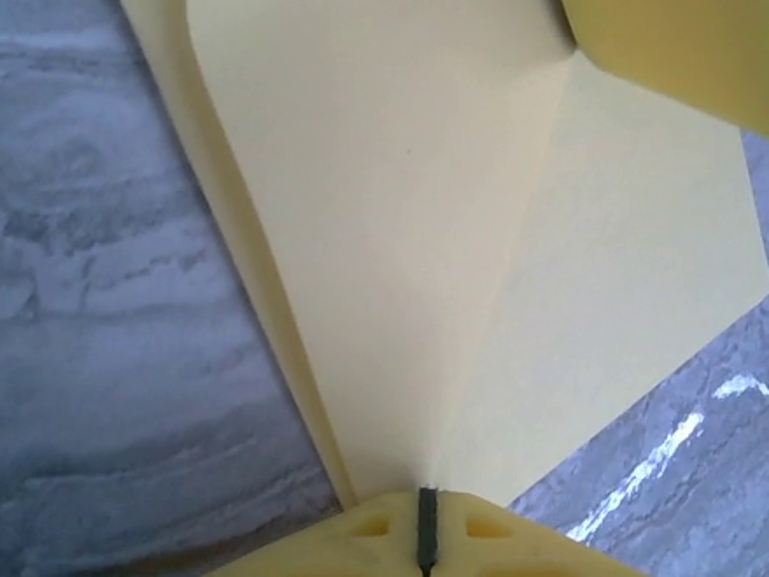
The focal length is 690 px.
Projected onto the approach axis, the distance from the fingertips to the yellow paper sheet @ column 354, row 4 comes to 2.1 centimeters.
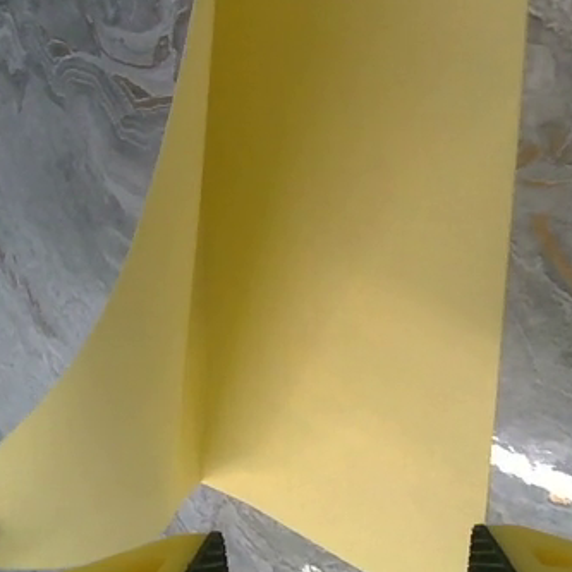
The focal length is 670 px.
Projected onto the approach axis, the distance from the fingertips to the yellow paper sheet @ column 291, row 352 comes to 7.7 centimeters.
